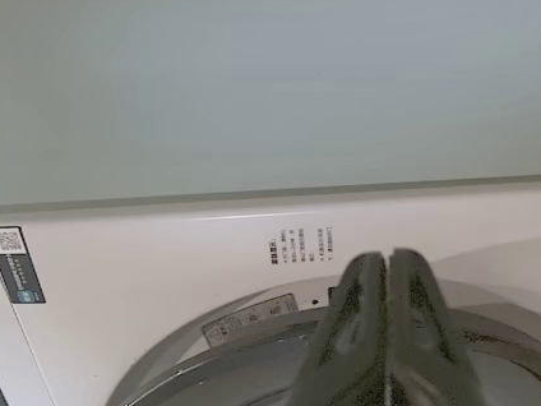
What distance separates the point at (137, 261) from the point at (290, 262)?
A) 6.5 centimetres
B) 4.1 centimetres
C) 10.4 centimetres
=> C
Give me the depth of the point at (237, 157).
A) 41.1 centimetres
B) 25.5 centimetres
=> A
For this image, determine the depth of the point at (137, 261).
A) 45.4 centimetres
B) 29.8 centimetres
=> A
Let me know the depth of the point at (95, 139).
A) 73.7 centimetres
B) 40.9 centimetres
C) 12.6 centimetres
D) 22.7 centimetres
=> B
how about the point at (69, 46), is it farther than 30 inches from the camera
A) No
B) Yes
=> A
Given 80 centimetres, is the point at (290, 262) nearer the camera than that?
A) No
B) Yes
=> B
